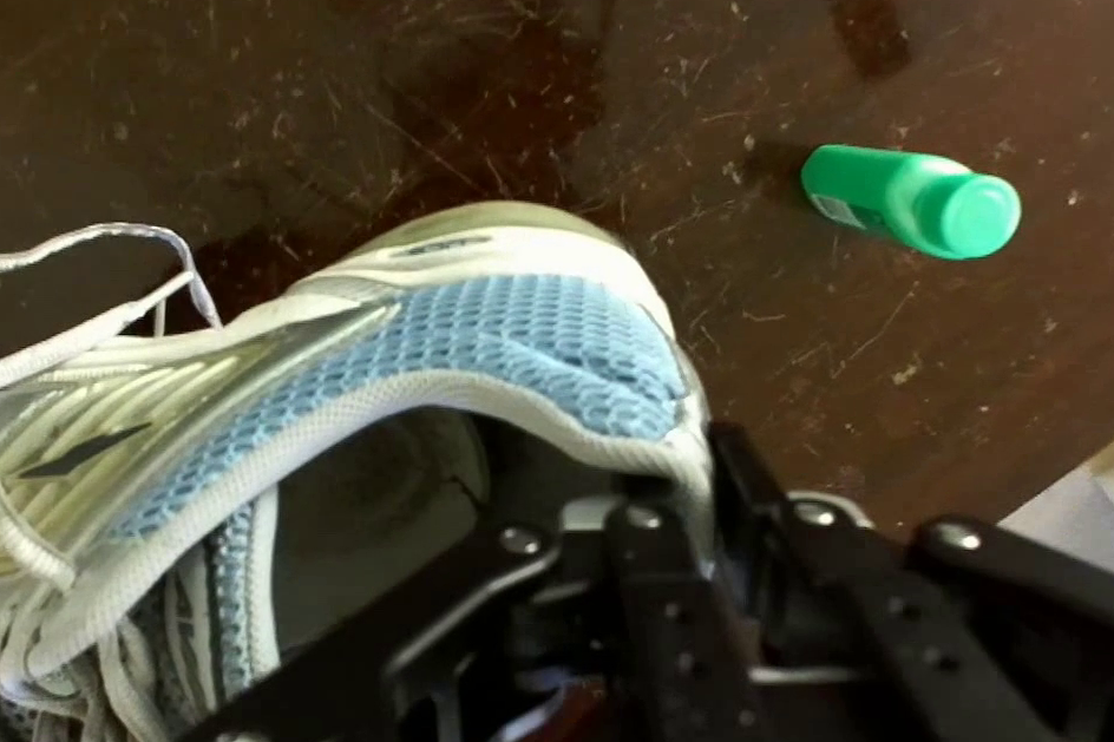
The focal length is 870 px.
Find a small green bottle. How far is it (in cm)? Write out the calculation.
Location: (909, 197)
Edges: (894, 241), (925, 153)
Size in pixels = √((925 − 894)² + (241 − 153)²) = 93 px
Physical size ≈ 2.8 cm
Distance = focal length × physical size ÷ size in pixels = 870 × 2.8 ÷ 93 = 26.2 cm
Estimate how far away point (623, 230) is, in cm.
32.9
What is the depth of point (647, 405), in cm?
14.5
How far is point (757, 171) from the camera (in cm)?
32.5
